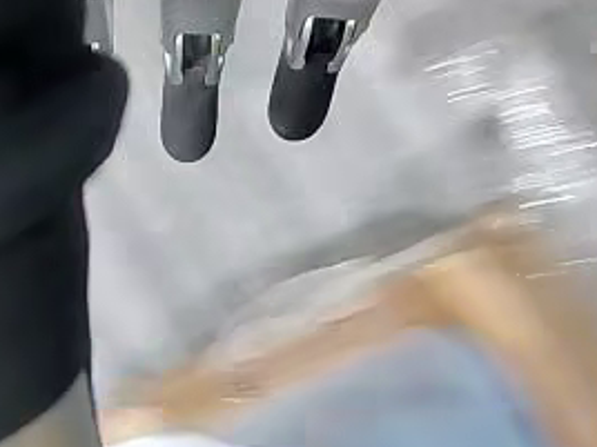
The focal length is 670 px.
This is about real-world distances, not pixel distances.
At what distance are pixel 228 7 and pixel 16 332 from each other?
0.102 m

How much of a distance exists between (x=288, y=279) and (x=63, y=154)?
0.604 meters

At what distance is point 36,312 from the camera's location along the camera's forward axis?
0.076 metres

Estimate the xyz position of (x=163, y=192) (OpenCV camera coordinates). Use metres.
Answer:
(-0.144, -0.035, 0.712)

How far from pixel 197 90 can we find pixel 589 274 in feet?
1.361

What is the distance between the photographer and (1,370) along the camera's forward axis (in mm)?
75

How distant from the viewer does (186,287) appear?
72.7 cm

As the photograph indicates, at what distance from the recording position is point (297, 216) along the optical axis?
2.114ft

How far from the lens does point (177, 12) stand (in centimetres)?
15.4

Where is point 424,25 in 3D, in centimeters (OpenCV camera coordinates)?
(9.1, -15.1, 55.6)

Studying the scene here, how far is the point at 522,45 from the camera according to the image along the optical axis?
0.530 m

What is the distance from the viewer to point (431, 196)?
22.95 inches

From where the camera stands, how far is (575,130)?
528 mm

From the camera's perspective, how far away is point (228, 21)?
16.4cm

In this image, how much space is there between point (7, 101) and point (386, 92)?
0.534 metres

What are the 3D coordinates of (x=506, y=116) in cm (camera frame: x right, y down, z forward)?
(14.7, -7.8, 54.6)
